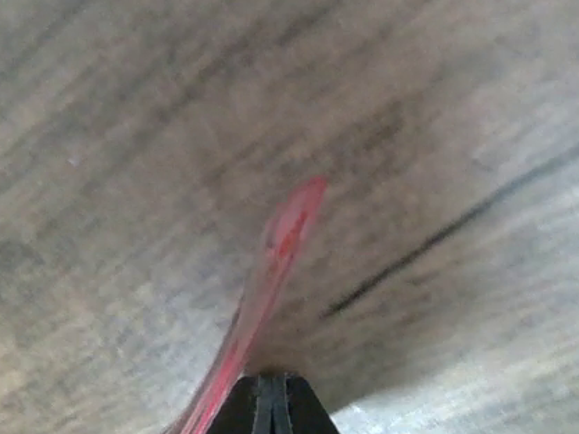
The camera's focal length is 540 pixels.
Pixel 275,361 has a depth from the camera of 9 cm.
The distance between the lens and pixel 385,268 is 8 cm.
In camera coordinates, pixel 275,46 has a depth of 7 cm.
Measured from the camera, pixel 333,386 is 9 cm away.
